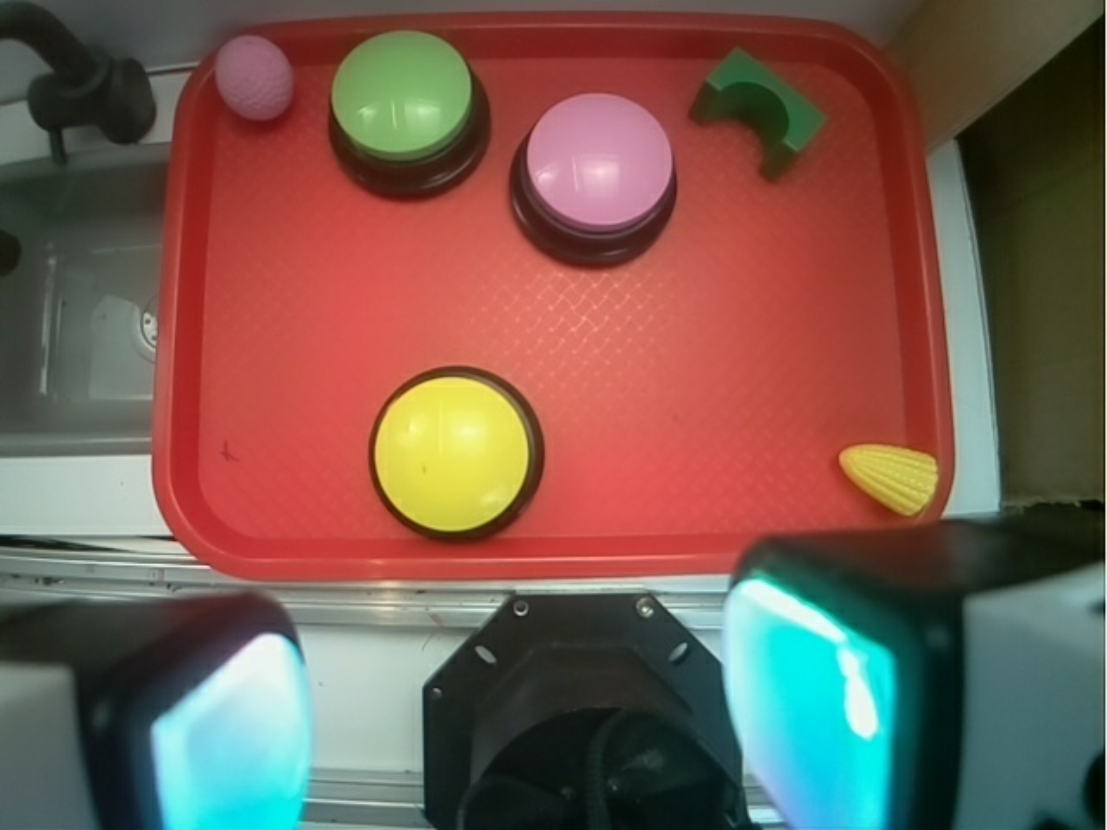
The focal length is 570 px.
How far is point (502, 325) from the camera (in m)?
0.30
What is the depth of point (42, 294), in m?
0.31
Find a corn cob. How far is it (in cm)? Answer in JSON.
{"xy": [889, 479], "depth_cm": 27.9}
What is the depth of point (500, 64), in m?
0.32
